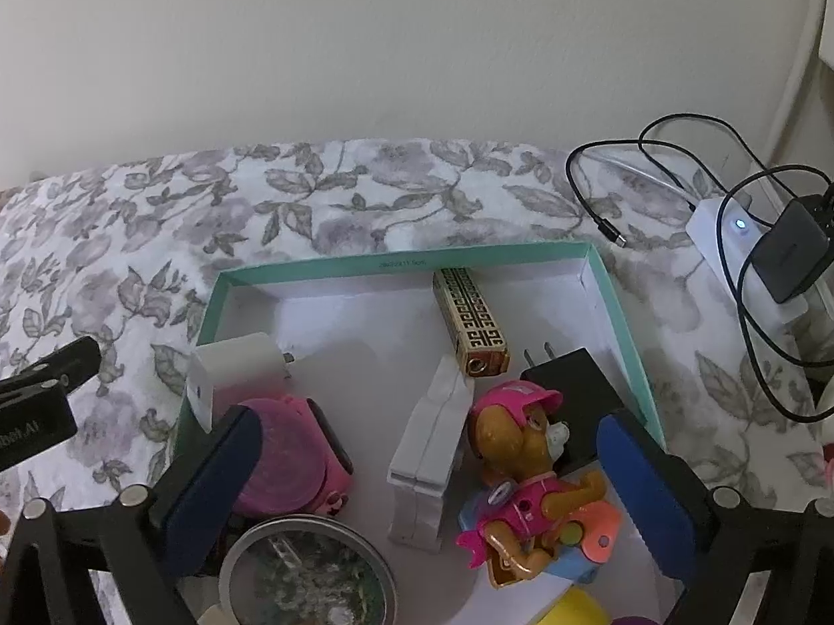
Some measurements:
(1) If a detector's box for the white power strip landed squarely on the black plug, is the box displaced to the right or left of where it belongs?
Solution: left
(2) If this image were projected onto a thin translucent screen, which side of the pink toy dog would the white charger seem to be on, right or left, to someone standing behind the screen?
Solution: right
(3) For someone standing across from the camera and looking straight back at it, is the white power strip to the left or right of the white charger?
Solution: left
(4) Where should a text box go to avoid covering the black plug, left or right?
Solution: left
